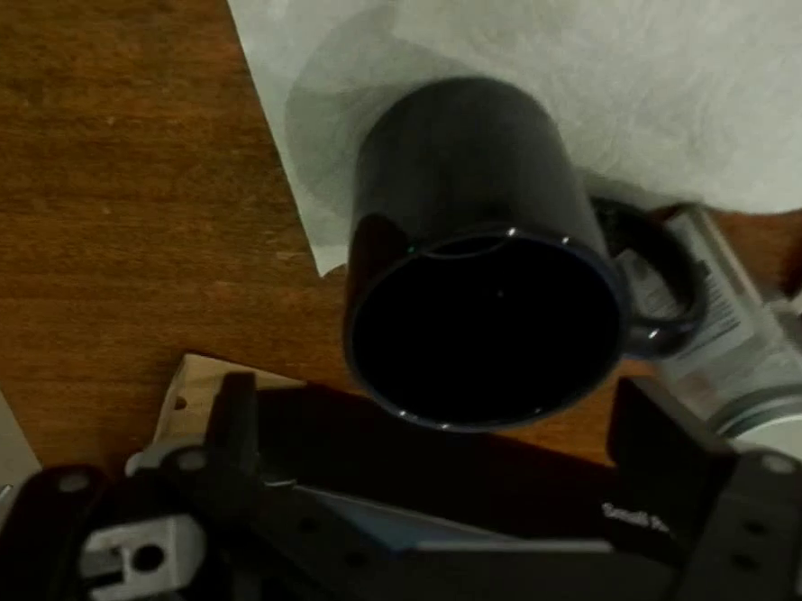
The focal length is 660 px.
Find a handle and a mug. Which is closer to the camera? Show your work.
Handle: pixel (660, 336), depth: about 20.0 cm
Mug: pixel (492, 325), depth: about 23.4 cm
Comparison: 20.0 < 23.4
Closer: handle
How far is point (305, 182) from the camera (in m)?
0.268
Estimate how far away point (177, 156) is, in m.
0.267
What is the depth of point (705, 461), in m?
0.125
